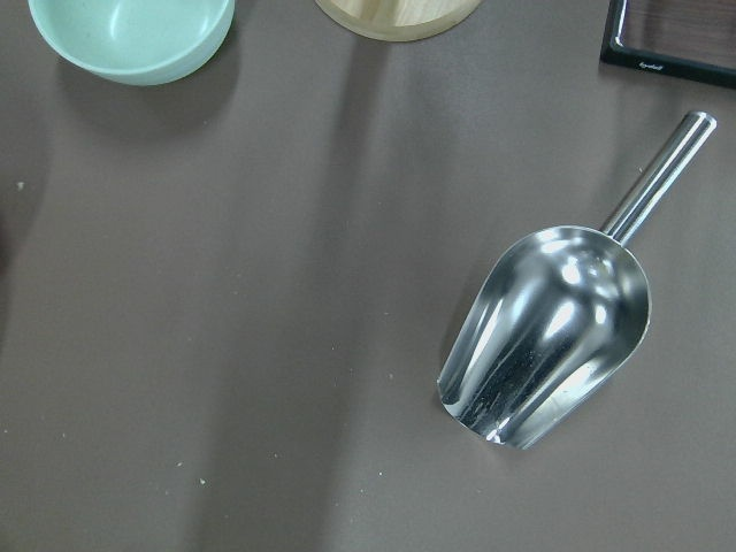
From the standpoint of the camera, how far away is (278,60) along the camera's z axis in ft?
1.268

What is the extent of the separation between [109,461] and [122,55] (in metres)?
0.282

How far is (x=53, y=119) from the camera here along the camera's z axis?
15.20 inches

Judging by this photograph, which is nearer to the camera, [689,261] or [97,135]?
[689,261]

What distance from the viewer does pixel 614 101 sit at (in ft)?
1.231

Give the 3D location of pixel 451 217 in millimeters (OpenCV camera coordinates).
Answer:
(57, -39, 368)

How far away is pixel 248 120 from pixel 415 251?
15.2 centimetres

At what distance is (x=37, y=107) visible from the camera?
387mm

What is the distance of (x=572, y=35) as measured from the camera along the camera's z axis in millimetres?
383

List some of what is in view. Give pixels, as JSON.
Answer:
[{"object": "mirror-polished metal scoop", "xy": [552, 334]}]

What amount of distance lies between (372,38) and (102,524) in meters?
0.382

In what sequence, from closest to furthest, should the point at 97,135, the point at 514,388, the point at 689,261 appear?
the point at 514,388 → the point at 689,261 → the point at 97,135

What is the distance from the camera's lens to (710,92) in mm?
374

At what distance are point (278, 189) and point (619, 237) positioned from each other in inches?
9.11

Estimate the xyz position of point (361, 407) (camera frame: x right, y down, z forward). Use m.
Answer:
(-0.005, 0.089, 0.354)

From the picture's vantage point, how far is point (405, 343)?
358 millimetres

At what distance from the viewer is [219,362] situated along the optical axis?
360 millimetres

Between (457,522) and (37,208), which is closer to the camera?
(457,522)
